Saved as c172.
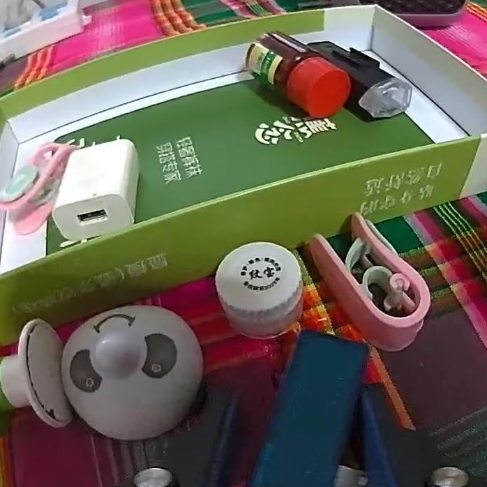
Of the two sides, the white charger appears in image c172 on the left.
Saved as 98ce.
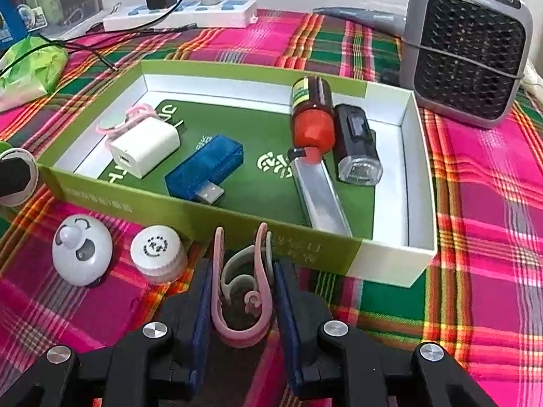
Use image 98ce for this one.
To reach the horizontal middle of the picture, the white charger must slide right.
